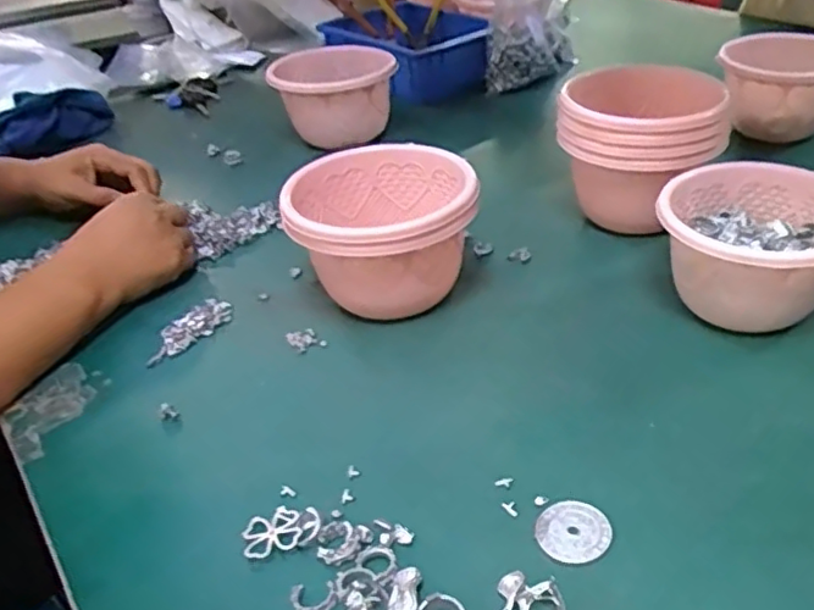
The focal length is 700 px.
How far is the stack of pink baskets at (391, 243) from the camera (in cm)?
57.7
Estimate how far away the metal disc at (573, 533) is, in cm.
40.8
